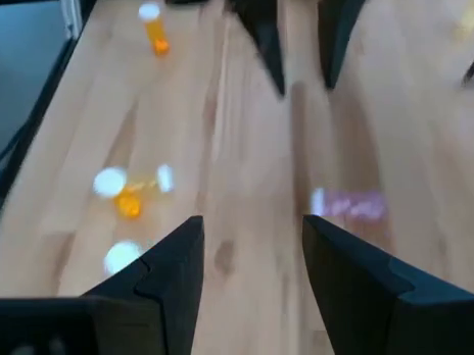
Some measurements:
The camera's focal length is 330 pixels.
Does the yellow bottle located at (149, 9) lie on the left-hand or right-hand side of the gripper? left
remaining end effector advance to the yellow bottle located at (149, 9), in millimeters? 375 millimeters
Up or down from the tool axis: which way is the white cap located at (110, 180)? down
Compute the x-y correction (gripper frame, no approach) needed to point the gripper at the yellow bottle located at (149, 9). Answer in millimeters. left by 111 millimeters, up by 103 millimeters
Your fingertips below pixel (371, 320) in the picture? no
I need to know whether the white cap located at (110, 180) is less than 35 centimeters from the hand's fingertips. yes
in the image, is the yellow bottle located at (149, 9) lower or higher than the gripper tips higher
